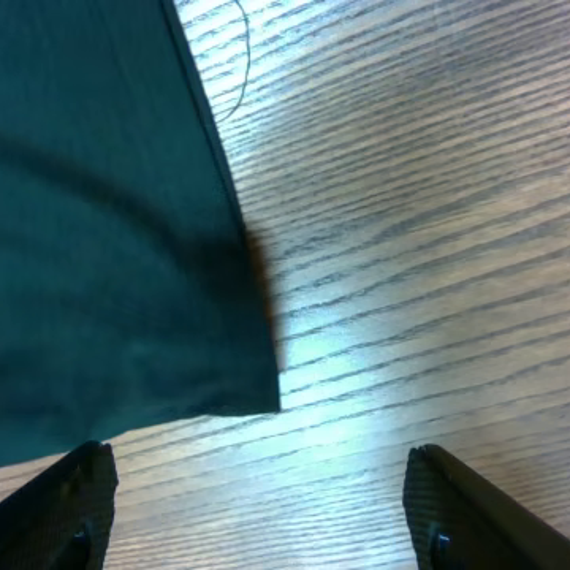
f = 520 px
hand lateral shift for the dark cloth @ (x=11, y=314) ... left 9 centimetres
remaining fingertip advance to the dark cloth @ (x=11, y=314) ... 9 centimetres
